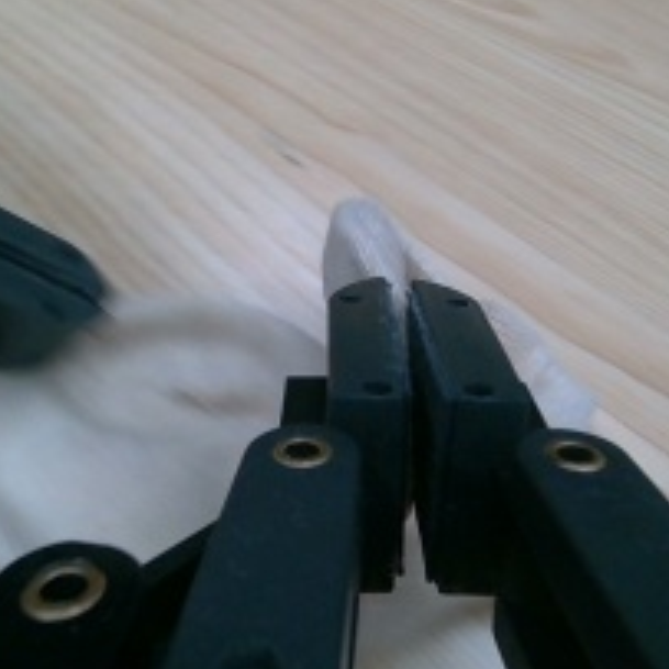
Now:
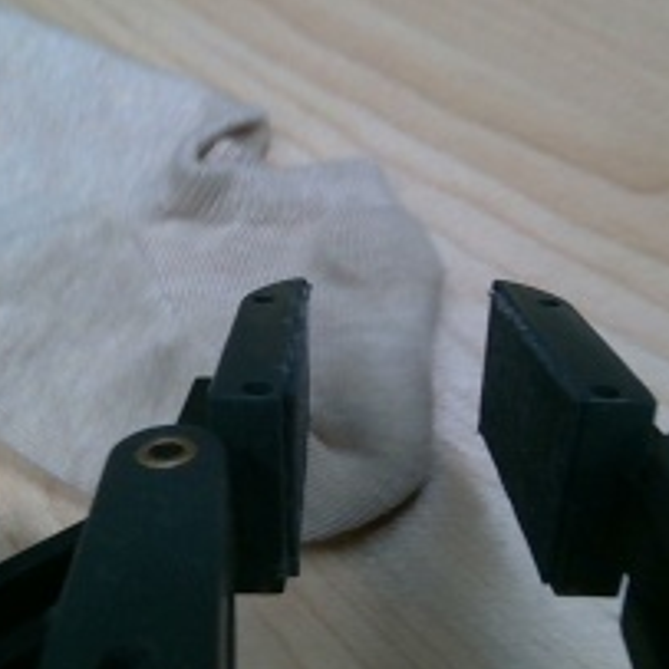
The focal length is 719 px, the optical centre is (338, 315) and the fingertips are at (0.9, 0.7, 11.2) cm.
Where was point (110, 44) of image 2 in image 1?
[227, 227]
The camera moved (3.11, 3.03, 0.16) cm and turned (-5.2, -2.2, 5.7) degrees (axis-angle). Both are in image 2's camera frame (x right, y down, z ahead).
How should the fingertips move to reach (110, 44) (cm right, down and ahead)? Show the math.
In image 1: (227, 227)
Lens distortion: small
With the camera's turn undone = (227, 227) rotated by (5.2, 2.2, -5.7) degrees = (242, 171)
Shift in x = 242 - 110 = 132 px
Pixels from centre = 242 - 338 = -96 px
Depth = (focal length × move right - pixels from centre × move ahead) / shift = (719 × 3.11 - (-96) × 0.16) / 132 = (2236.09 - (-15.36)) / 132 = 2251.45 / 132 = 17.1 cm
Right of the camera = (x - centre x) × depth / focal length = (110 - 338) × 17.1 / 719 = -5.4 cm
Down from the camera = (y - centre y) × depth / focal length = (44 - 315) × 17.1 / 719 = -6.4 cm
Offset = (right, down, depth) - fingertips = (-5.4, -6.4, 17.1) - (0.9, 0.7, 11.2) = (-6.3, -7.1, 5.9) cm
Would closing now pinch that exact spot? no
